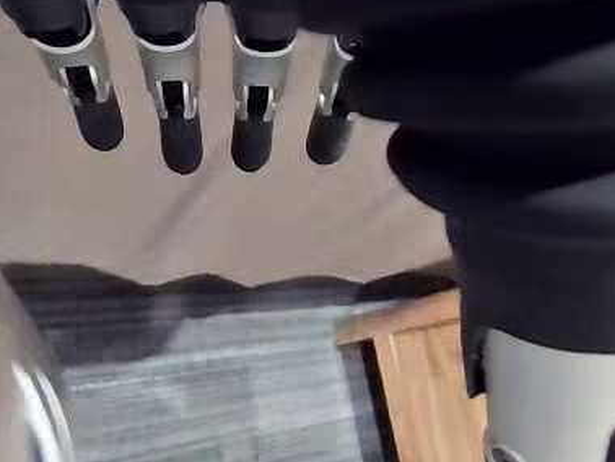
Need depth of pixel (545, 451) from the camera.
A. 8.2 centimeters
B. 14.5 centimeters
A. 8.2 centimeters
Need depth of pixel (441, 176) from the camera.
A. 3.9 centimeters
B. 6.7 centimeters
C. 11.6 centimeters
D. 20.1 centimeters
B. 6.7 centimeters
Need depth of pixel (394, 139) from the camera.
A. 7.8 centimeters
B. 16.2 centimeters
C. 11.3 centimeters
A. 7.8 centimeters
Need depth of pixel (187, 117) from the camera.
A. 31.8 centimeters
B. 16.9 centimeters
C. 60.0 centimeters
B. 16.9 centimeters
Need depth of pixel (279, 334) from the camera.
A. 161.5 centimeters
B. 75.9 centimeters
B. 75.9 centimeters
